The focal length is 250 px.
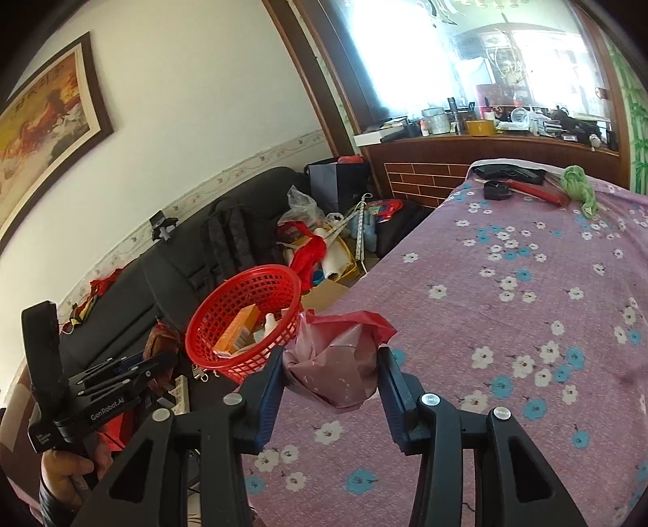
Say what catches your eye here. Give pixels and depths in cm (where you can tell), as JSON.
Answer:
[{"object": "basket", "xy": [210, 324], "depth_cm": 40.5}, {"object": "crumpled pink-red wrapper", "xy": [337, 361], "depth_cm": 9.1}, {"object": "green cloth", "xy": [579, 186]}]

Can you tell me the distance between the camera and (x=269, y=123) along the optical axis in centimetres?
128.4

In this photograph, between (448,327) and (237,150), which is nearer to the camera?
(448,327)

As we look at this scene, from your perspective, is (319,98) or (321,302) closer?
(321,302)

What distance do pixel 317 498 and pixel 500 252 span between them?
1.218 feet

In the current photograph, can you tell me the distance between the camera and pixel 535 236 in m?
0.290

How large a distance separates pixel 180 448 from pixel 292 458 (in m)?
0.163

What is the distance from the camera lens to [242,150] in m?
1.260

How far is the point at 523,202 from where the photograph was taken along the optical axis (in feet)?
1.218

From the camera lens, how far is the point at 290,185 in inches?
47.76

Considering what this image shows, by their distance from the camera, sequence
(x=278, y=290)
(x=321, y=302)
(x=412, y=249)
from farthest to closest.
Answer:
1. (x=321, y=302)
2. (x=278, y=290)
3. (x=412, y=249)

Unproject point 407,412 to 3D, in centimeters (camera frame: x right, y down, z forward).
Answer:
(2.5, 3.9, 6.8)

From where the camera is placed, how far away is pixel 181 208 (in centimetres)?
116.0

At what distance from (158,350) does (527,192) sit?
0.670 metres

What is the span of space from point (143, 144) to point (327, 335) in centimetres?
151.2

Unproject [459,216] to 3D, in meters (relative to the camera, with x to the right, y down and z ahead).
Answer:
(0.246, -0.131, 0.405)

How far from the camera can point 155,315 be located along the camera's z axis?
96.2 centimetres

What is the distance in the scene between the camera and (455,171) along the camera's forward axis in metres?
0.795
